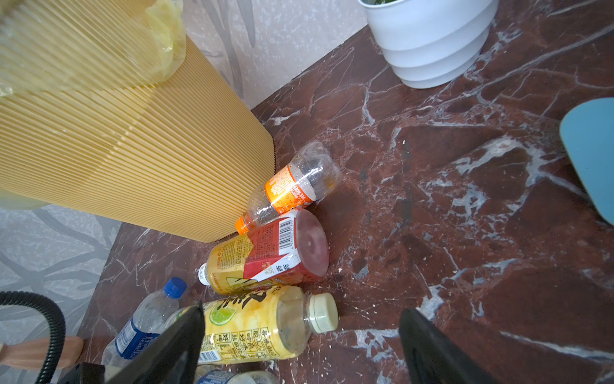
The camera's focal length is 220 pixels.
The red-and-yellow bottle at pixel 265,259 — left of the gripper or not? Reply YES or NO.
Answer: YES
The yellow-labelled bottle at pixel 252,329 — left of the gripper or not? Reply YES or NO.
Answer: YES
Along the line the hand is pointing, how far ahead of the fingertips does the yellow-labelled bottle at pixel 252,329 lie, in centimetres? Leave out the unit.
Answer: 7
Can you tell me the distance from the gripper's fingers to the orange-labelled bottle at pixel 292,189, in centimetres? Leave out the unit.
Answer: 17
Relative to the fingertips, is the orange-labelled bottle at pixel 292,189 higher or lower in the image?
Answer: higher
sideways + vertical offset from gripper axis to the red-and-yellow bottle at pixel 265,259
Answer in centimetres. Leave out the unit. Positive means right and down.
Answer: -3, 7
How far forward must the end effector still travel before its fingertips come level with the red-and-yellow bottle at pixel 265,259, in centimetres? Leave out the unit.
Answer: 11
